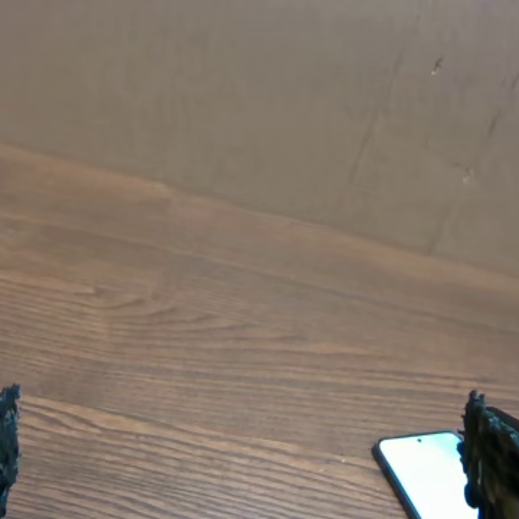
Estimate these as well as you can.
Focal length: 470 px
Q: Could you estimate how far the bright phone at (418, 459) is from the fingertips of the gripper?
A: 273 mm
